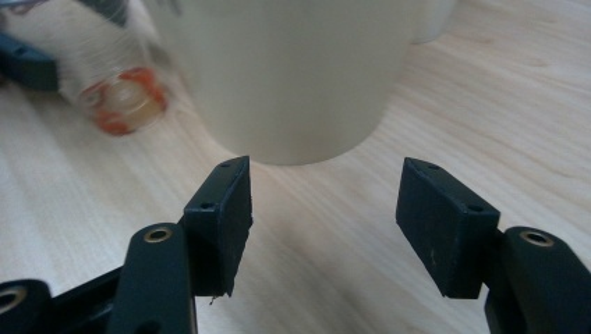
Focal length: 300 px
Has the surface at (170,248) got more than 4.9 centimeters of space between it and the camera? yep
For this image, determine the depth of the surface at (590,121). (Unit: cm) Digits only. 19.3
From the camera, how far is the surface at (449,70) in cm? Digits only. 22.6
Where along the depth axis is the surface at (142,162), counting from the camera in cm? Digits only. 18.8
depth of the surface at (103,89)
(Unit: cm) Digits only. 18.3
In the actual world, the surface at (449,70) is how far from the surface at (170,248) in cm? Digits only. 23.4
